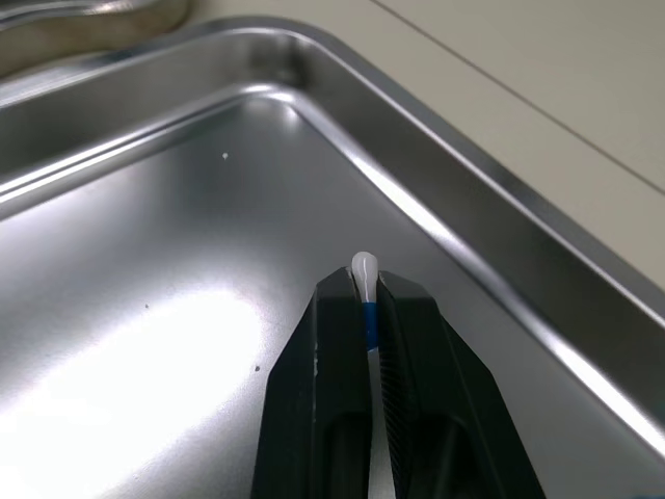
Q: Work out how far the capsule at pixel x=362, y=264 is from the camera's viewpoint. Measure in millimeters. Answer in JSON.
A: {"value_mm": 103}
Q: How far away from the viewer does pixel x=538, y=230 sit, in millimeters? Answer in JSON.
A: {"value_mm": 131}
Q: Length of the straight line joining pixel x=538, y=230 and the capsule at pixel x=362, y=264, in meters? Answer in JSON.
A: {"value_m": 0.067}
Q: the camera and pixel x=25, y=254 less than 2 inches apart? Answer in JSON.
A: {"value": false}
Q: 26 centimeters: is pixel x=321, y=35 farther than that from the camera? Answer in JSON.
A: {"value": false}
